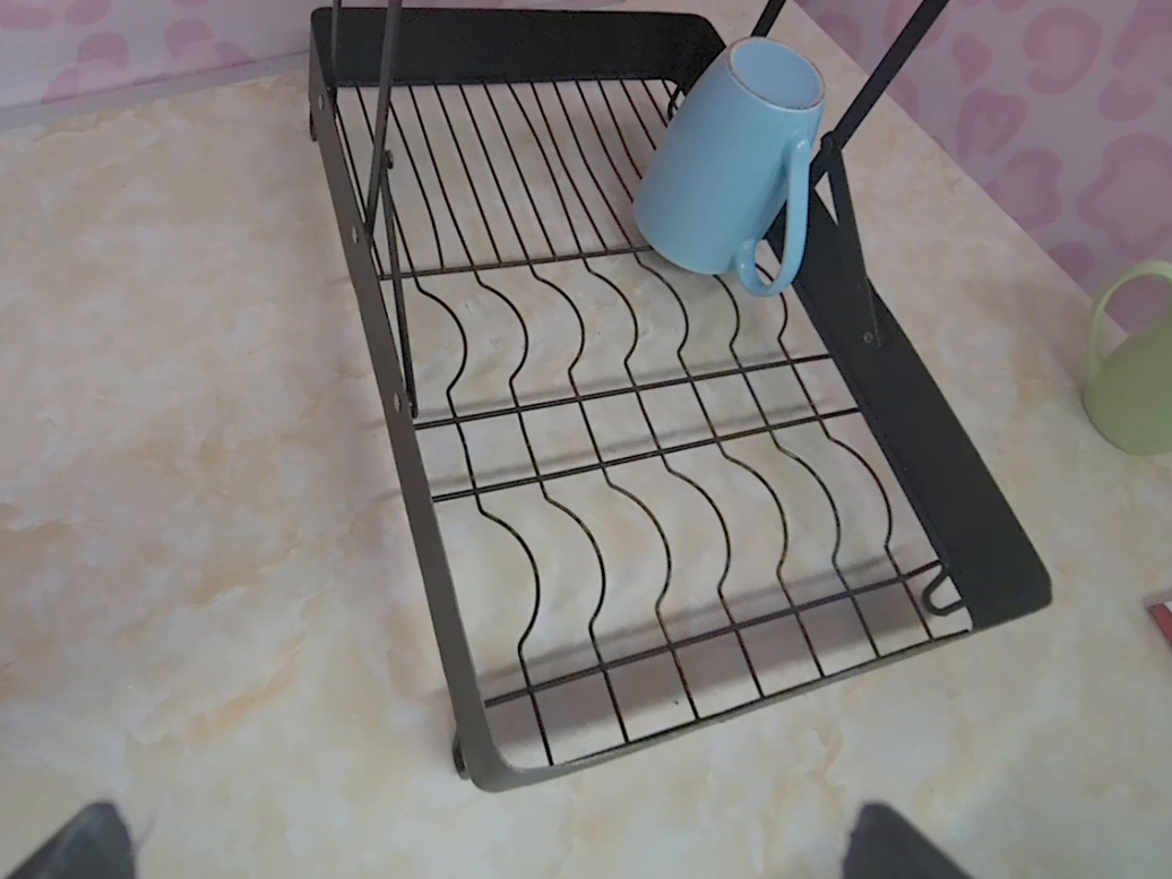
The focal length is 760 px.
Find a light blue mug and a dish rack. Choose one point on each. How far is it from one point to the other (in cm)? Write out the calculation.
Light blue mug: pixel (731, 163), depth: about 41.4 cm
Dish rack: pixel (708, 511), depth: about 39.6 cm
Gap across the image: about 17.7 cm
Depth gap = 41.4 - 39.6 = 1.8 cm
Distance = sqrt(gap across the image^2 + depth gap^2) = sqrt(17.7^2 + 1.8^2) = 17.8 cm
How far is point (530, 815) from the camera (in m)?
0.327
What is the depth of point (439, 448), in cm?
38.5
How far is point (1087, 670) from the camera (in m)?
0.420
